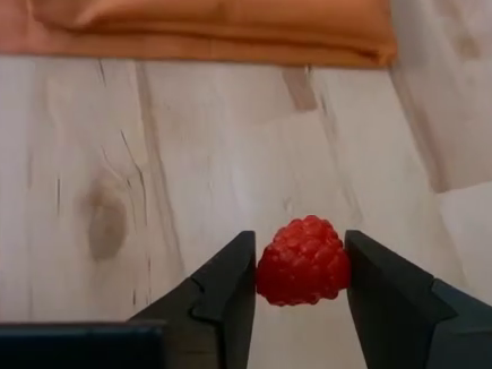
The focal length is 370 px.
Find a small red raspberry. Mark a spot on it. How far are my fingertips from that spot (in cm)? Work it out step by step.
Where the fingertips would meet: pixel (306, 250), depth ≈ 11.0 cm
Small red raspberry: pixel (302, 260), depth ≈ 9.5 cm
Ahead = object depth − fingertip depth = 9.5 − 11.0 = -1.5 cm
Right of the fingertips ≈ -0.2 cm
Down from the fingertips ≈ 0.0 cm
Straight-line distance = √(ahead² + right² + down²) = √((-1.5)² + (-0.2)² + 0.0²) = 1.5 cm
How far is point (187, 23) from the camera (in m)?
0.190
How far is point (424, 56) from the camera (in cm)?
20.3
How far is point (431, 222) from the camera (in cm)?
17.3
